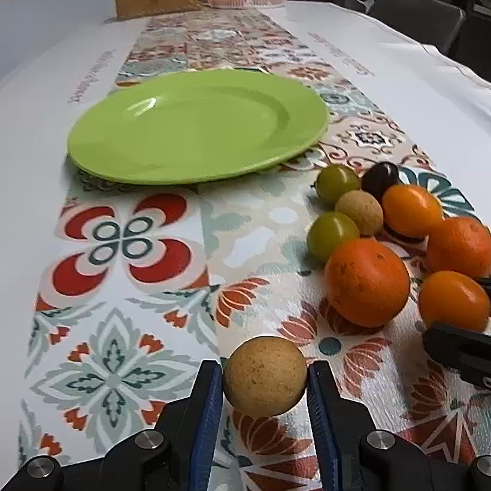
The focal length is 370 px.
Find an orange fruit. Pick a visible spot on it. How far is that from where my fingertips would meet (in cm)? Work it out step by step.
Where the fingertips would meet: at (263, 373), depth: about 13.1 cm
Orange fruit: at (366, 279), depth: about 14.8 cm
Forward = object depth - fingertip depth = 14.8 - 13.1 = 1.7 cm
Right of the fingertips: about 4.2 cm
Down from the fingertips: about -3.4 cm
Straight-line distance = sqrt(forward^2 + right^2 + down^2) = sqrt(1.7^2 + 4.2^2 + (-3.4)^2) = 5.7 cm
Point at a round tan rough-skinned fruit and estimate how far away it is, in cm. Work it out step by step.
Location: (266, 372)
Opposite edges: (224, 376), (306, 376)
Size in the image = 306 - 224 = 82 px
Actual size: about 2.6 cm
Distance = focal length * actual size / size in the image = 370 * 2.6 / 82 = 11.7 cm
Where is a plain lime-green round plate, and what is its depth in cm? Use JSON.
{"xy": [193, 126], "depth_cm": 28.8}
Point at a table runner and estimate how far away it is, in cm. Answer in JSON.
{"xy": [163, 277], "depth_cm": 18.7}
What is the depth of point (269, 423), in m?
0.138
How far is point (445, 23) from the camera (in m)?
0.562
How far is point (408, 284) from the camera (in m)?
0.157
